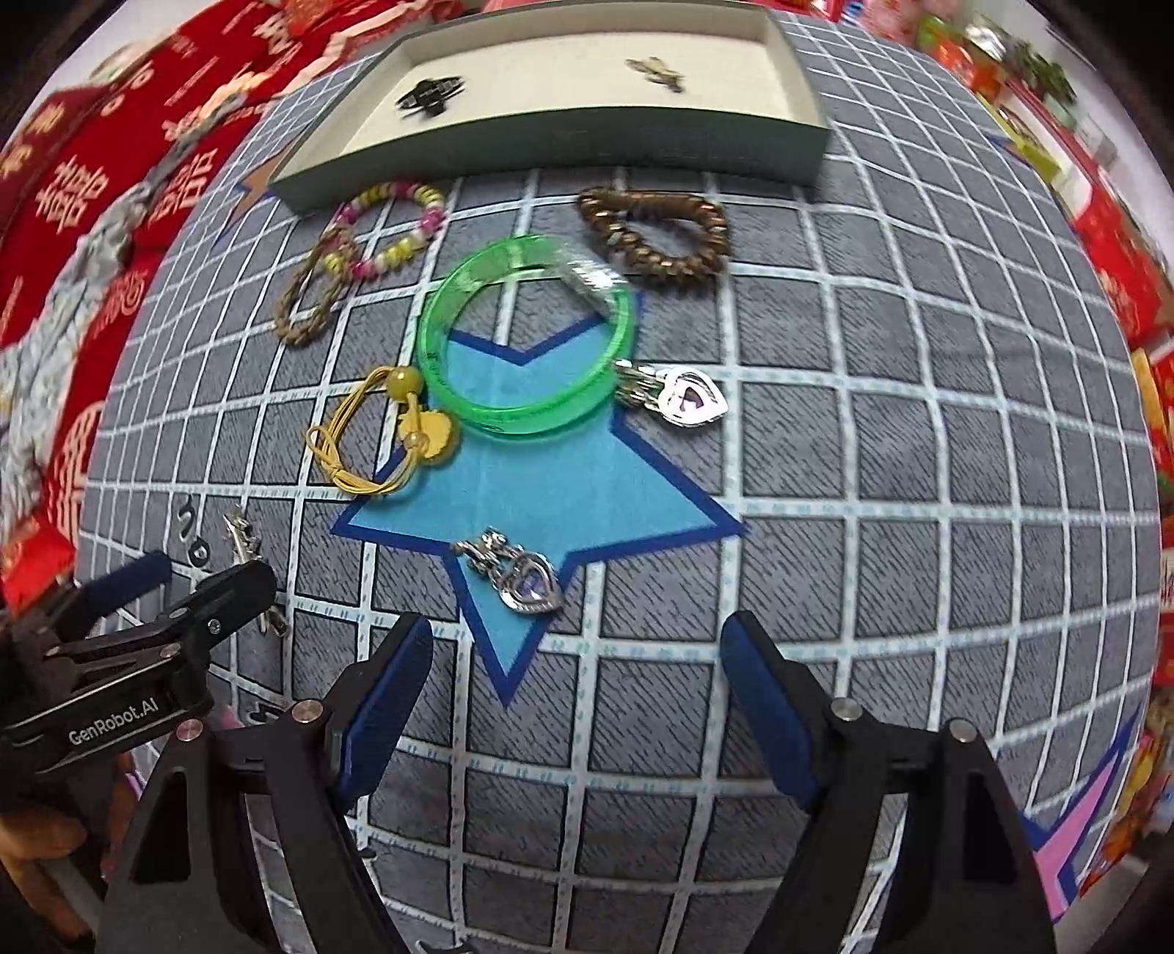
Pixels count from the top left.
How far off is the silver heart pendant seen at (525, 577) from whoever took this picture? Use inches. Its depth is about 5.1 in.
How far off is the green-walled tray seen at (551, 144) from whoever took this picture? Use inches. Its depth is about 5.9 in.
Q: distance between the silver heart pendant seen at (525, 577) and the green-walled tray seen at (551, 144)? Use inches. My estimate is 7.0 in.
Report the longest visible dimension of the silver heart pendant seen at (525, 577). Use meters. Around 0.032 m long.
